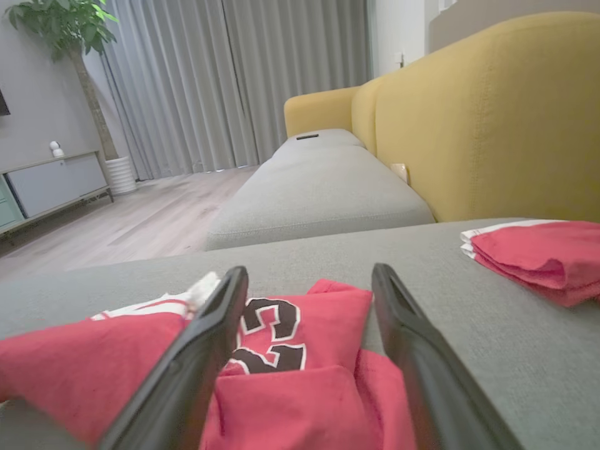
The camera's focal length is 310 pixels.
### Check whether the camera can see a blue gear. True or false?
false

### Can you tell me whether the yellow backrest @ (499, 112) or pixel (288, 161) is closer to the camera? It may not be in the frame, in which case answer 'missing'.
Looks like the yellow backrest @ (499, 112).

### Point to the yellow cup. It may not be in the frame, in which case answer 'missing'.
missing

